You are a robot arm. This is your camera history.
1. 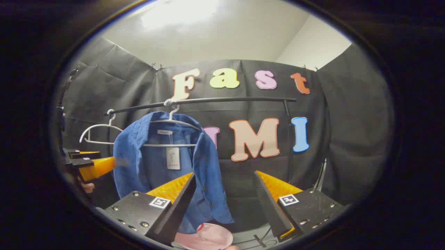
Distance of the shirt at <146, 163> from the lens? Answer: 29.2 cm.
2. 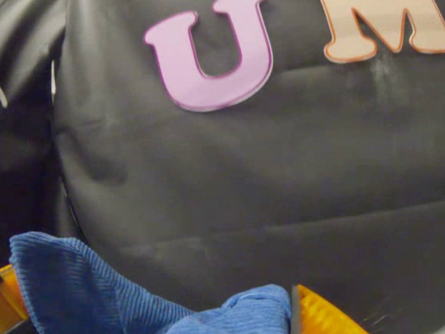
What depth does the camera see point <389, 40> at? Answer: 37.4 cm.
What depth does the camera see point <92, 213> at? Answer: 58.1 cm.
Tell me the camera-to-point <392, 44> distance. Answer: 37.4 cm.
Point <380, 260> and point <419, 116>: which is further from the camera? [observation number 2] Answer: Point <380, 260>.
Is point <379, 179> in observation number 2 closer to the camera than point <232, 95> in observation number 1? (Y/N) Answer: Y.
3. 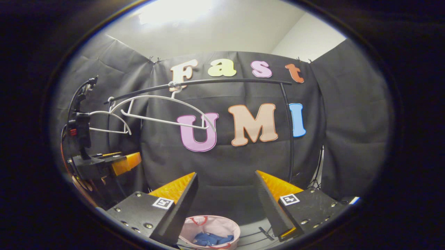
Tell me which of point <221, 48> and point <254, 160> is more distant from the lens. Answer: Point <221, 48>.
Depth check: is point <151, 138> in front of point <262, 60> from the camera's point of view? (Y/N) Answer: Y.
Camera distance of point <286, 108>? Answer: 42.1 cm.
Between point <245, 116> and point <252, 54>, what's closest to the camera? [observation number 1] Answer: Point <245, 116>.
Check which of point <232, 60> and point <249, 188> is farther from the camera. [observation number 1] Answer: Point <232, 60>.
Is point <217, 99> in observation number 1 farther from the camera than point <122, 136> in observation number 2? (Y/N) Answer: N.
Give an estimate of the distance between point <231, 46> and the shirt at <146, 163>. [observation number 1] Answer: 207.1 cm.
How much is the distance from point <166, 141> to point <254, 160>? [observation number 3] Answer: 65.2 cm.
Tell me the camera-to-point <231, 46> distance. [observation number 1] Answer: 139.5 cm.
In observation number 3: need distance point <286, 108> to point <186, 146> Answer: 67.3 cm.
